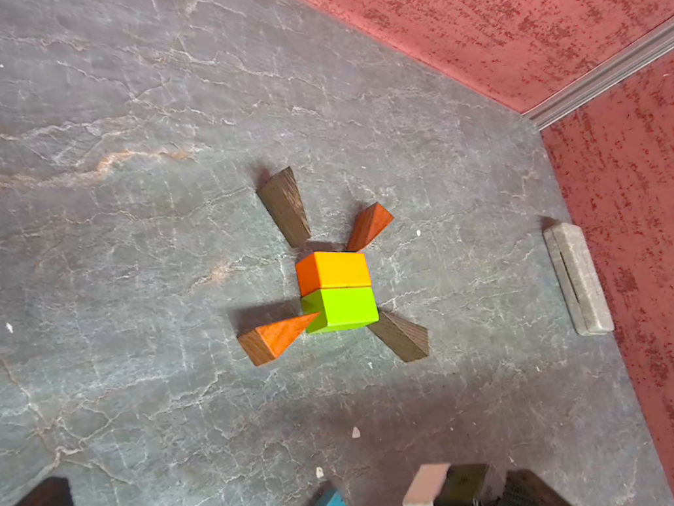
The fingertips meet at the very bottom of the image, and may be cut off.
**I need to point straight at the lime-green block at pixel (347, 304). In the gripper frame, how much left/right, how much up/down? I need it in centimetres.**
right: 5.1, down: 12.2

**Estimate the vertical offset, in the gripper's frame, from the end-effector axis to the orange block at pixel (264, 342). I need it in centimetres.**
down: 11.3

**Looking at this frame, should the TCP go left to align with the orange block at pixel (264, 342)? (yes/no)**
Yes

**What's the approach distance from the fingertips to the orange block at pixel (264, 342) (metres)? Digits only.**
0.191

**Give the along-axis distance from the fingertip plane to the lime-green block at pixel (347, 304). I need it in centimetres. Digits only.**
25.0

